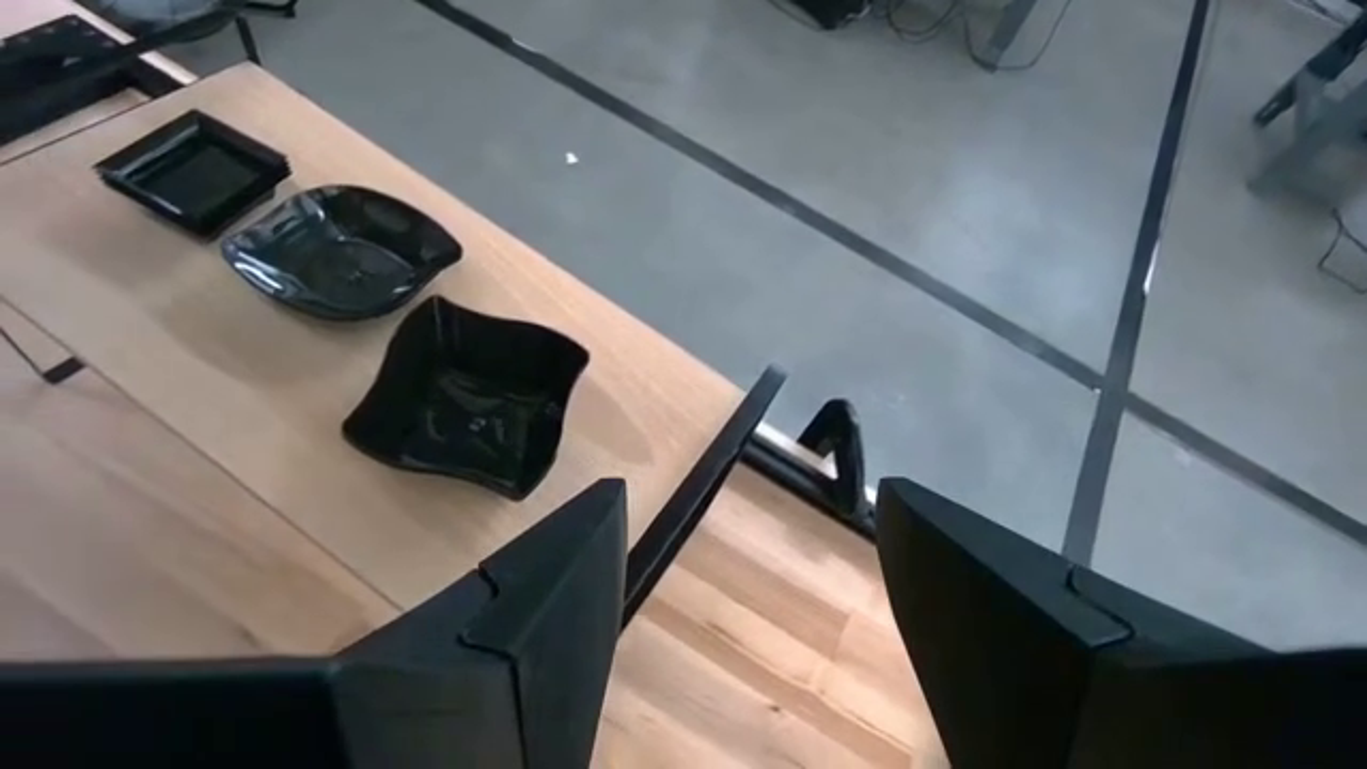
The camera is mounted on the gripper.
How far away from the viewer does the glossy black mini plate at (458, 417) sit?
About 33.7 centimetres
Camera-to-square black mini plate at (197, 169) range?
About 36.8 centimetres
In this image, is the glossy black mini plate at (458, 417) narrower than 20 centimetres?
Yes
